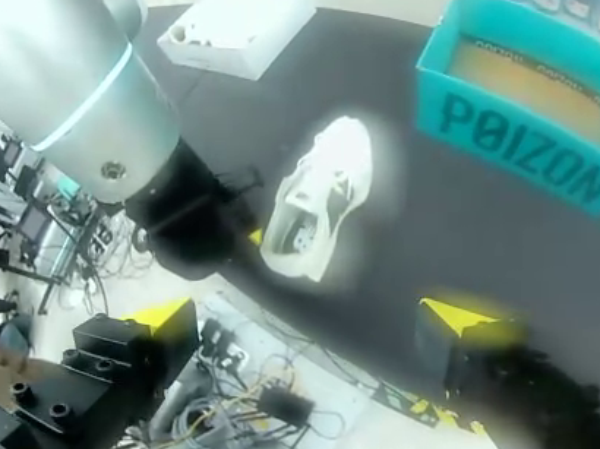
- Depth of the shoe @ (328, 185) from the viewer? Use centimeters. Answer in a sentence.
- The z-distance from the camera to the shoe @ (328, 185) is 44.7cm.
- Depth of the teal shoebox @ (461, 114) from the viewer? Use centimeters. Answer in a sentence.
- The z-distance from the camera to the teal shoebox @ (461, 114) is 42.5cm.
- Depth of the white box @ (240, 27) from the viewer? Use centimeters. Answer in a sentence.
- The z-distance from the camera to the white box @ (240, 27) is 65.6cm.
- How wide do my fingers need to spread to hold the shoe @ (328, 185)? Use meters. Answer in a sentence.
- The shoe @ (328, 185) has a width of 0.114m.
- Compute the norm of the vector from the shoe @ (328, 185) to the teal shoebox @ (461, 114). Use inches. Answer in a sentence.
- The segment joining the shoe @ (328, 185) and the teal shoebox @ (461, 114) has a length of 9.3in.
